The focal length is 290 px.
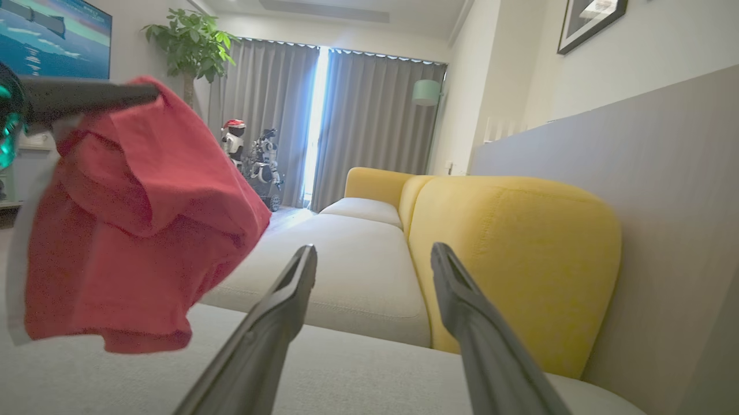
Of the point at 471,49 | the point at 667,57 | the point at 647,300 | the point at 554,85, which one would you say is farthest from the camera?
the point at 471,49

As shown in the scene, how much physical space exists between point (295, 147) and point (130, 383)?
378.3cm

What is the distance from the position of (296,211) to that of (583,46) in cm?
311.2

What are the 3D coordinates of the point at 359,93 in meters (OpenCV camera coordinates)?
(-0.139, -1.762, 3.637)

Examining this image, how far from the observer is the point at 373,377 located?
1.185ft

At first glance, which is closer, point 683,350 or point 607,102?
point 683,350

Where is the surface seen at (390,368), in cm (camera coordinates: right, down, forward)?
(2.8, 19.0, 38.9)

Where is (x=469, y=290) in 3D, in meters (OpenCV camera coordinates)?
(0.029, 0.017, 0.082)

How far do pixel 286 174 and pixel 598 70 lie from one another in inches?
134.30

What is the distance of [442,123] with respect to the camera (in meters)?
3.106

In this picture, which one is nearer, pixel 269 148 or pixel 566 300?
pixel 566 300

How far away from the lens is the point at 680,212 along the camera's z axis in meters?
0.451

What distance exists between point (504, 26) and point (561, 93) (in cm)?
65.4

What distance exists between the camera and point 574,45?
1275mm

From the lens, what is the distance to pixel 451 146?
2.407 metres

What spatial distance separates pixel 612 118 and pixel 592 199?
27.2 cm

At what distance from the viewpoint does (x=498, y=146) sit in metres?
1.389

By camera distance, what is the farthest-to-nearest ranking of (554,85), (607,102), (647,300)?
(554,85) → (607,102) → (647,300)

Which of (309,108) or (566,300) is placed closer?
(566,300)

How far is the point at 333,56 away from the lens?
3.586 metres

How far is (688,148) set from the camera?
0.453 metres

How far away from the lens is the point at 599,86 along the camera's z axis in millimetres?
1088

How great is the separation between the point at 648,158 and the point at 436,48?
3597 mm
